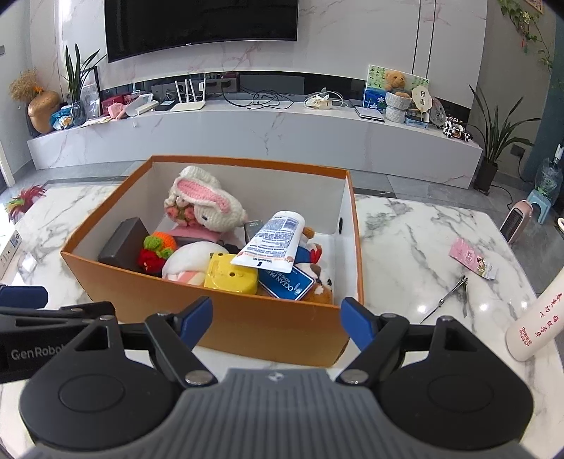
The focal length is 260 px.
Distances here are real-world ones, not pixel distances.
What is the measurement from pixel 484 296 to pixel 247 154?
1.353 m

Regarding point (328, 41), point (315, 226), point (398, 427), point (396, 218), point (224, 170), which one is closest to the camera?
point (398, 427)

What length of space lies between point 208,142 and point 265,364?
1.383m

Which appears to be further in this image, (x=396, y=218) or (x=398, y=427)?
(x=396, y=218)

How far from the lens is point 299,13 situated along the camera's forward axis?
1057mm

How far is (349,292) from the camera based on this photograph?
0.234 metres

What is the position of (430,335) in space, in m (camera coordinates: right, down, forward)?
(0.055, 0.035, 0.078)

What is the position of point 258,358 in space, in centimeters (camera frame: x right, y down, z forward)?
(-2.0, 12.7, 25.9)

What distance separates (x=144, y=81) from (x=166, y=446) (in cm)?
194.7

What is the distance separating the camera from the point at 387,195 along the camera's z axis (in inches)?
49.51

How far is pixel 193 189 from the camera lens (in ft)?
1.005

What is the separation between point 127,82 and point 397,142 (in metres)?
1.779

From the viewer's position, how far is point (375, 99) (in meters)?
1.337

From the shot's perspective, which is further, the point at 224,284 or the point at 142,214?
the point at 142,214

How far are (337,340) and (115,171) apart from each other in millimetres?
1710

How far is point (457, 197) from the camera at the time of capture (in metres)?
1.300

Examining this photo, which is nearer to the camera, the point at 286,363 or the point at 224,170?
the point at 286,363

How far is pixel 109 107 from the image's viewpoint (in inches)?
52.06

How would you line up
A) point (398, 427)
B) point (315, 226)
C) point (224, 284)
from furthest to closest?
point (315, 226) > point (224, 284) > point (398, 427)

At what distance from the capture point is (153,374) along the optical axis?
0.054 meters

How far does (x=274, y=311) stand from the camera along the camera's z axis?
0.192 metres

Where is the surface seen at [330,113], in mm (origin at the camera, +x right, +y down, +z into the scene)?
(278, -670, 1288)

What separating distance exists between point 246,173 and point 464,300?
1.225 feet
